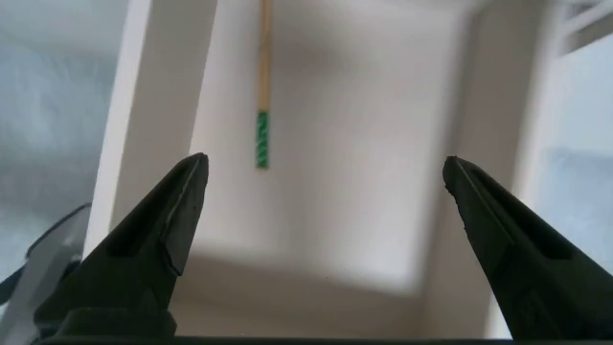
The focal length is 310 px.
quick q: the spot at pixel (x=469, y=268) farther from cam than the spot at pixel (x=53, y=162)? No.
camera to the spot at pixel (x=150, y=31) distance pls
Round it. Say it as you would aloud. Twenty-four centimetres.
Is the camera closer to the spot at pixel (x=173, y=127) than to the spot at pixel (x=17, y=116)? Yes.
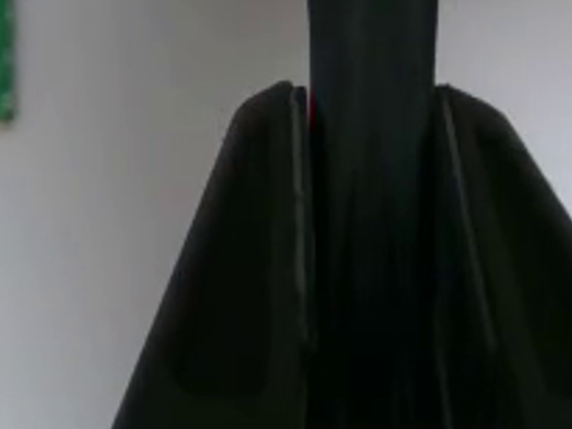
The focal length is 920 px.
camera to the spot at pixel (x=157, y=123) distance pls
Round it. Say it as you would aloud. Twenty-three centimetres.
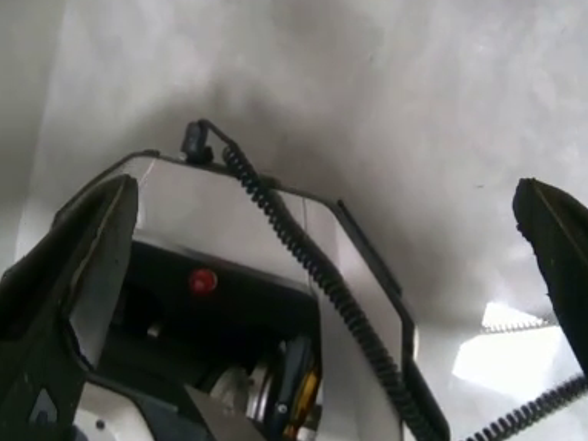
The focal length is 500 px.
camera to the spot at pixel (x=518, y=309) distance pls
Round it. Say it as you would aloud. Seventy-two centimetres.
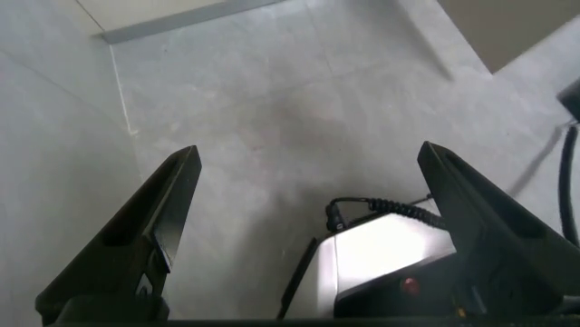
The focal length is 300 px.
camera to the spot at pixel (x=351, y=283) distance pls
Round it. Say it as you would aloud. Forty-six centimetres.
